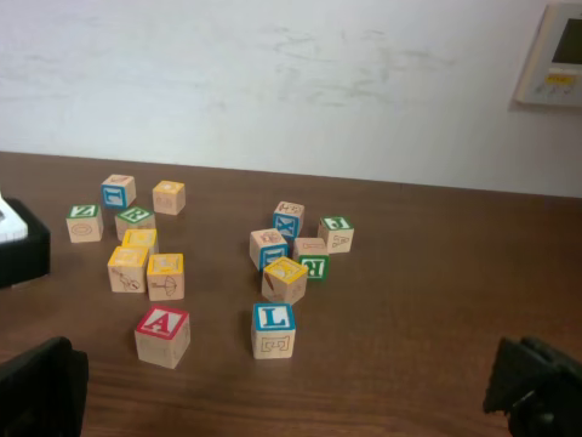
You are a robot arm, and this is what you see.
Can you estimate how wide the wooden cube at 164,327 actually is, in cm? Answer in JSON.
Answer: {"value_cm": 4.0}
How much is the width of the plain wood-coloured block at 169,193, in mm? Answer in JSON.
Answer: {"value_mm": 38}
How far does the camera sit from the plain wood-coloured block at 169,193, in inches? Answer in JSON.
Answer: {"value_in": 18.9}
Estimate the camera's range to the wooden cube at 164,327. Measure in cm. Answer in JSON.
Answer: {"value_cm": 28.5}
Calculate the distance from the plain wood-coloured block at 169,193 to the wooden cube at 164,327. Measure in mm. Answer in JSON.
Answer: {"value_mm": 227}
